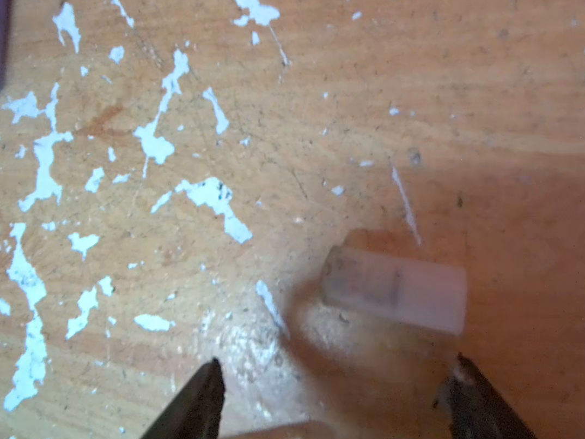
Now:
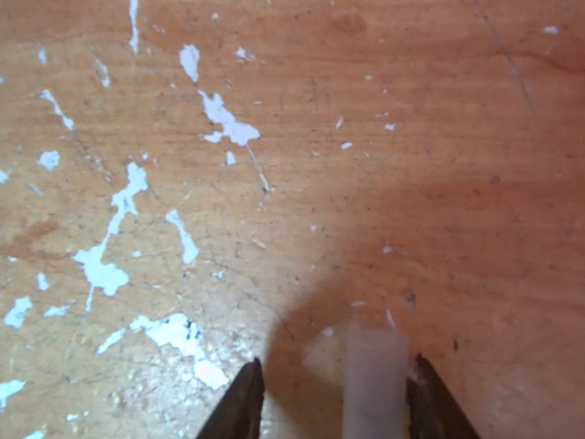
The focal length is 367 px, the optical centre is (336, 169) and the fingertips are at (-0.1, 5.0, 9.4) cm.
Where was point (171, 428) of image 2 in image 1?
[206, 276]
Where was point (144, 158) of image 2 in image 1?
[186, 45]
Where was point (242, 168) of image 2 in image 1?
[265, 46]
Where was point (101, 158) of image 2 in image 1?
[154, 48]
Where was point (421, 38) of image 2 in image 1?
out of view
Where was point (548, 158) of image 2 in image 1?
[561, 6]
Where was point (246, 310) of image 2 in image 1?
[267, 172]
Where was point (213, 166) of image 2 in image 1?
[241, 46]
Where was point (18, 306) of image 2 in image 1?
[94, 175]
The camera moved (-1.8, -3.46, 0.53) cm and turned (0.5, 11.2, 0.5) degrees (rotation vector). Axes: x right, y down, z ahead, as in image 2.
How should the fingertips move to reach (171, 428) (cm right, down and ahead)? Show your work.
In image 1: (206, 276)
Lens distortion: small
With the camera's turn undone = (206, 276) rotated by (-0.5, -11.2, -0.5) degrees = (119, 292)
Disparity in y = 292 − 428 = -136 px
Pixels from centre = 292 − 169 = 123 px
Depth = (focal length × move down − pixels from centre × move ahead) / disparity = (367 × (-3.46) − 123 × 0.53) / (-136) = (-1269.82 − 65.19) / (-136) = -1335.01 / (-136) = 9.8 cm
Right of the camera ≈ -4.4 cm
Down from the camera ≈ 6.5 cm
Offset = (right, down, depth) − fingertips = (-4.4, 6.5, 9.8) − (-0.1, 5.0, 9.4) = (-4.3, 1.5, 0.4) cm
If I closed now, would that point be between the fingertips? maybe
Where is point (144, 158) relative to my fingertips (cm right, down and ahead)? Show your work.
In image 1: (186, 45)
Lens distortion: small
With the camera's turn undone = (186, 45) rotated by (-0.5, -11.2, -0.5) degrees = (93, 37)
Disparity in y = 37 − 158 = -121 px
Pixels from centre = 37 − 169 = -132 px
Depth = (focal length × move down − pixels from centre × move ahead) / disparity = (367 × (-3.46) − (-132) × 0.53) / (-121) = (-1269.82 − (-69.96)) / (-121) = -1199.86 / (-121) = 9.9 cm
Right of the camera = (x − centre x) × depth / focal length = (144 − 336) × 9.9 / 367 = -5.2 cm
Down from the camera = (y − centre y) × depth / focal length = (158 − 169) × 9.9 / 367 = -0.3 cm
Offset = (right, down, depth) − fingertips = (-5.2, -0.3, 9.9) − (-0.1, 5.0, 9.4) = (-5.1, -5.3, 0.5) cm
If I closed now, would that point be between the fingertips? no
